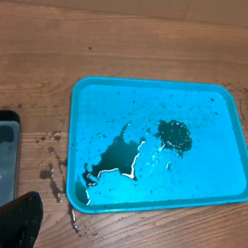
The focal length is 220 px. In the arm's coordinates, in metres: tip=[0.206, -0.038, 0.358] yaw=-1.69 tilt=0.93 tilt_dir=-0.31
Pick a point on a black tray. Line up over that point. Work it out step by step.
Black tray: at (16, 139)
Going straight down, the gripper lands at: (100, 224)
Gap right in the picture ~ -0.180 m
Gap up in the picture ~ 0.151 m
Picture right, in the arm's axes = (cos(yaw), sin(yaw)) = (cos(-1.69), sin(-1.69)) = (-0.119, -0.993)
Picture up, in the arm's axes = (-sin(yaw), cos(yaw)) = (0.993, -0.119)
Move = gap right * picture right + gap up * picture up = -0.180 * (-0.119, -0.993) + 0.151 * (0.993, -0.119) = (0.171, 0.161) m
Target = tip + move = (0.206, -0.038) + (0.171, 0.161) = (0.377, 0.123) m
Distance to move = sqrt(0.171**2 + 0.161**2) = 0.235 m
Lined up before the move (within 0.02 m)? 0.235 >= 0.02, so no
